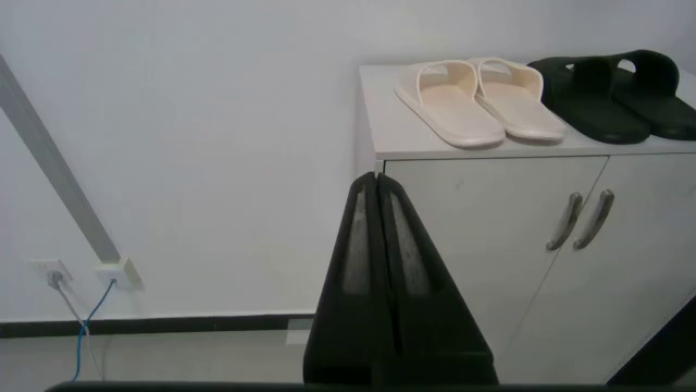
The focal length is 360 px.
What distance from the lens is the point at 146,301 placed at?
0.767m

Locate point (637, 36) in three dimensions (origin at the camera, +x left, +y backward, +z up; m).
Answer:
(-0.426, -0.504, 0.239)

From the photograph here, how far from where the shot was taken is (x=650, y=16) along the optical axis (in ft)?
1.611

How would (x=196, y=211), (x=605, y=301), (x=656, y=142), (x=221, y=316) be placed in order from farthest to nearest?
(x=221, y=316) → (x=196, y=211) → (x=605, y=301) → (x=656, y=142)

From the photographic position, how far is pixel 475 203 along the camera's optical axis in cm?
34.4

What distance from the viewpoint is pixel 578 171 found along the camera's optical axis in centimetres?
33.2

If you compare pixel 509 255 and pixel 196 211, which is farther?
pixel 196 211

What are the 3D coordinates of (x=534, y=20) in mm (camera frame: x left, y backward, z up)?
(-262, -480, 249)

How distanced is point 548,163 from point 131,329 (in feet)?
2.958

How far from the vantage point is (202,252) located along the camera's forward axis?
0.685 meters

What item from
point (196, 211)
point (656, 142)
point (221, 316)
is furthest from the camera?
point (221, 316)

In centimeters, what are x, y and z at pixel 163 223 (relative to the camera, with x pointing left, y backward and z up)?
(32.8, -63.8, -4.1)

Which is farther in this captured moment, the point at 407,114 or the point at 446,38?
the point at 446,38

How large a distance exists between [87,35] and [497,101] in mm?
509

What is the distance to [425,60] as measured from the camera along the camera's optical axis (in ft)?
1.633

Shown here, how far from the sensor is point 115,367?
2.548 feet

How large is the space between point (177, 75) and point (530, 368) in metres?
0.718

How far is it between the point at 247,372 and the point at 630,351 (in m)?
0.721

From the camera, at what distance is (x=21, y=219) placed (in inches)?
24.24

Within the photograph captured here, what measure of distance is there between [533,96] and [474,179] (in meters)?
0.127

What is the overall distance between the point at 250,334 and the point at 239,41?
2.118 ft

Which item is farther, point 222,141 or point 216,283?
point 216,283

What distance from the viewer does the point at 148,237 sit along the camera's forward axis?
656 millimetres
